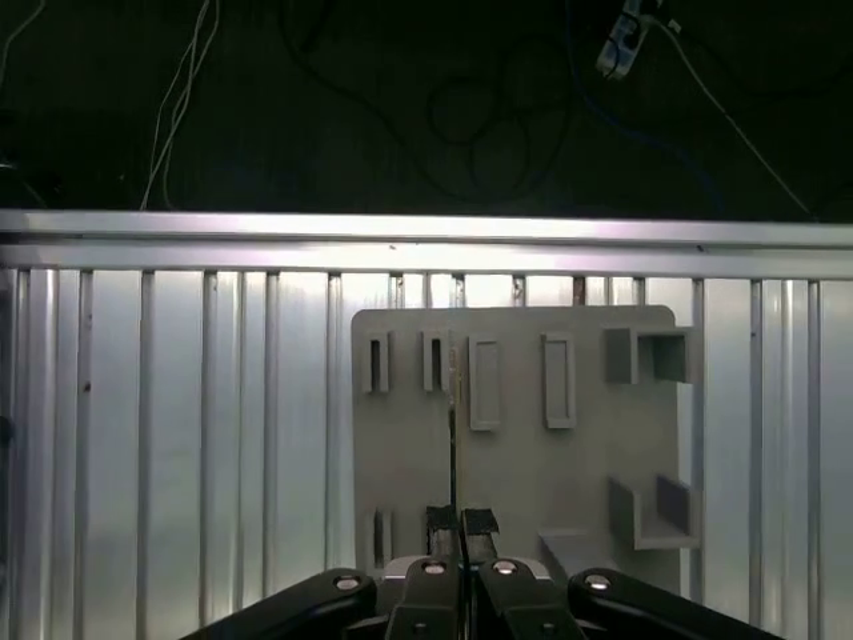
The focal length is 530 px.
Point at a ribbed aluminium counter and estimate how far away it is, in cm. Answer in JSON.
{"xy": [161, 402], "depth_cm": 33.7}
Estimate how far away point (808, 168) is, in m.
1.197
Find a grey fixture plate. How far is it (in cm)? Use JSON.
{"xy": [587, 467], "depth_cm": 33.4}
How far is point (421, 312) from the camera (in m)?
0.333
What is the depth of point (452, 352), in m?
0.328
